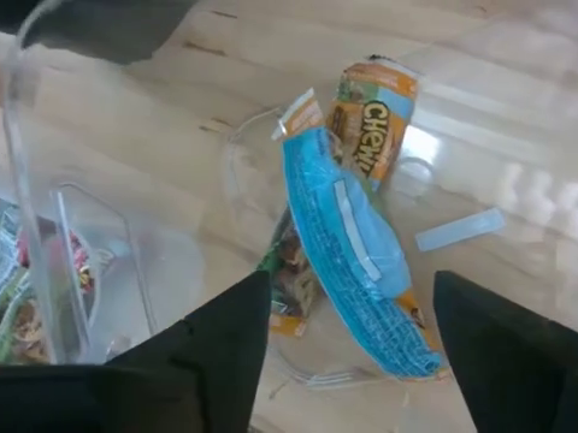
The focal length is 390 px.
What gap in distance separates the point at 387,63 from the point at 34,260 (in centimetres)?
21.9

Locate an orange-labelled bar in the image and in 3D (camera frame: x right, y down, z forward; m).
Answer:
(373,120), at (0.037, -0.042, 0.169)

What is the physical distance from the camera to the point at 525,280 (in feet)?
0.553

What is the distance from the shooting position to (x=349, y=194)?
157mm

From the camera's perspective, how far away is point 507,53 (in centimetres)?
17.3

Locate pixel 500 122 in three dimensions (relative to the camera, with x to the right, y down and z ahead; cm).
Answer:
(9.7, -4.3, 17.3)

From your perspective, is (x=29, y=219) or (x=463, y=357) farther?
(x=29, y=219)

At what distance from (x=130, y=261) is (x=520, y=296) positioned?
21.4 centimetres

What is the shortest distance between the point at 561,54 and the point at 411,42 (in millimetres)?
67

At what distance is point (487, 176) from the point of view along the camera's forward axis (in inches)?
6.88

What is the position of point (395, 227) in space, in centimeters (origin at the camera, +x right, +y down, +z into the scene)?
(5.2, 0.6, 18.8)

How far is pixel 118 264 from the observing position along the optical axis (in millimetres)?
246

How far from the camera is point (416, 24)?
7.36 inches

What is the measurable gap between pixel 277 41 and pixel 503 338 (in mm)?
190

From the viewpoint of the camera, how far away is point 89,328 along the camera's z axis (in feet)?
0.817

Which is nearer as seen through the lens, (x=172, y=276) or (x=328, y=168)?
(x=328, y=168)

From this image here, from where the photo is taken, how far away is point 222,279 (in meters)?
0.222

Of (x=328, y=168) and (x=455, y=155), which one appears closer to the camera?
(x=328, y=168)
